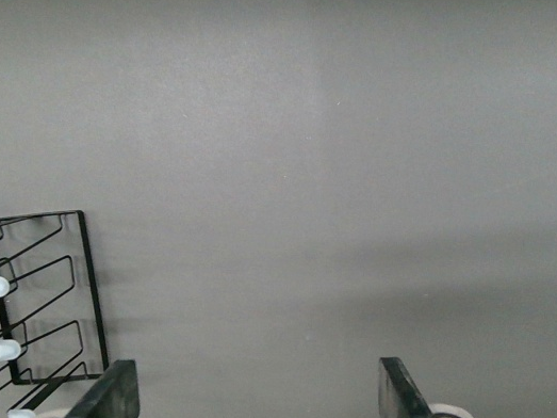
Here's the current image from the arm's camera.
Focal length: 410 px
- line length the rack at pixel [33, 300] to the spot at pixel [323, 126]: 44 cm
- estimated depth of the rack at pixel [33, 300]: 54 cm
- the spot at pixel [323, 126] depth (from camera): 49 cm
- depth reading for the spot at pixel [94, 370]: 55 cm
- the spot at pixel [159, 110] observed depth: 50 cm
- the spot at pixel [307, 375] camera range: 53 cm
